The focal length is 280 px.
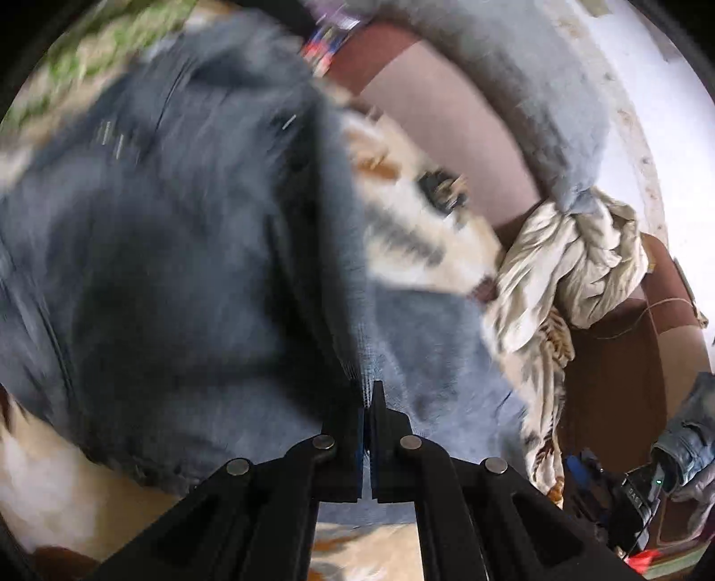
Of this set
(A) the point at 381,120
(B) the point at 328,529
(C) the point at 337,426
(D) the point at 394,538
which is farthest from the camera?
(A) the point at 381,120

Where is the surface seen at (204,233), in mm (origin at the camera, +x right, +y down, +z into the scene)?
(-92, -48, 137)

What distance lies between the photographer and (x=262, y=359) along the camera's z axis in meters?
0.14

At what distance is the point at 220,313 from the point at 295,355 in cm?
4.9

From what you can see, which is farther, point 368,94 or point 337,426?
point 368,94

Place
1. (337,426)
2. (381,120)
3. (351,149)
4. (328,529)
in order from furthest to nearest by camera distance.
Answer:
(381,120)
(351,149)
(328,529)
(337,426)

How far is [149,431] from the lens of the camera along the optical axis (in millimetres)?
102

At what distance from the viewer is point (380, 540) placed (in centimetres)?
16.8

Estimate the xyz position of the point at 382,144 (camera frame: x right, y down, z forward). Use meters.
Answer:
(0.030, -0.247, 0.343)

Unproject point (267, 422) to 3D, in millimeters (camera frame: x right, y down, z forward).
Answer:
(-51, 58, 134)

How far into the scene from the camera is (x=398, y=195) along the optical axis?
0.33m

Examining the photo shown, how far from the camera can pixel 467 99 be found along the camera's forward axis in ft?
1.15

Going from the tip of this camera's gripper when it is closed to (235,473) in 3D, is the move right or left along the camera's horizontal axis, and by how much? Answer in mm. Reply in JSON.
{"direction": "left", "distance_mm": 34}

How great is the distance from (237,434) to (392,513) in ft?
0.43

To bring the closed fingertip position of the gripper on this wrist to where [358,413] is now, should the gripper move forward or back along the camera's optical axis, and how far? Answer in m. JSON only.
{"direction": "back", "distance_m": 0.036}

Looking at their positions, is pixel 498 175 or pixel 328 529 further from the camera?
pixel 498 175

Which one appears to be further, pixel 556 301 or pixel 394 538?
pixel 556 301

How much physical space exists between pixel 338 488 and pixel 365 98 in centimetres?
52.0

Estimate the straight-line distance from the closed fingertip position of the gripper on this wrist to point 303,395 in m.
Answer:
0.04

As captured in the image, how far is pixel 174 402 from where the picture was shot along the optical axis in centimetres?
11.0

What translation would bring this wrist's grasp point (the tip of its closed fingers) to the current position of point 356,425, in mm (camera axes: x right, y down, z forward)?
(-2, 3, -43)

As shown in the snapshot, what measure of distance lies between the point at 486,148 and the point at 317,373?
1.622 feet

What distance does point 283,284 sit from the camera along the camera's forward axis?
0.531ft

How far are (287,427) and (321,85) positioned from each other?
1.367ft

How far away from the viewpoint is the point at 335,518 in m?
0.15

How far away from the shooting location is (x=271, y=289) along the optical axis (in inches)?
6.17
